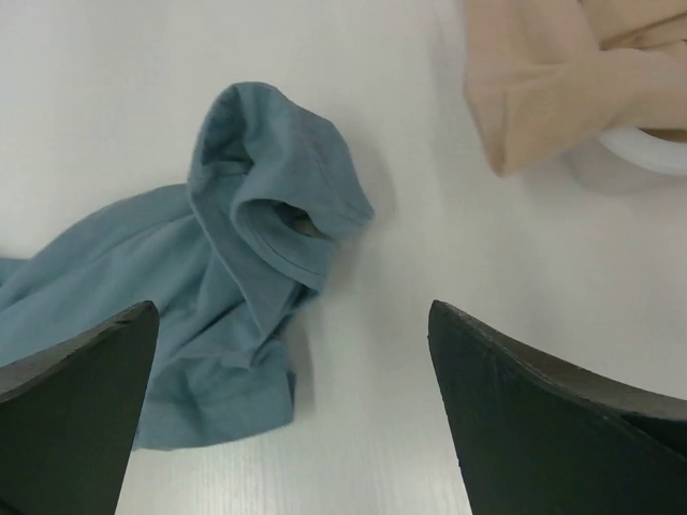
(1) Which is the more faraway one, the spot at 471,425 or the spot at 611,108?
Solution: The spot at 611,108.
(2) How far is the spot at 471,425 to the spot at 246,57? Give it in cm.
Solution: Around 36 centimetres.
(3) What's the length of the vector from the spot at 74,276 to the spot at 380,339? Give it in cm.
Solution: Around 20 centimetres.
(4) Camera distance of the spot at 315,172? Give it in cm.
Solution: Around 25 centimetres.
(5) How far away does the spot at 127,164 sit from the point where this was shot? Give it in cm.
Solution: Around 36 centimetres.
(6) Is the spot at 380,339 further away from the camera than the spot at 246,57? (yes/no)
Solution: No.
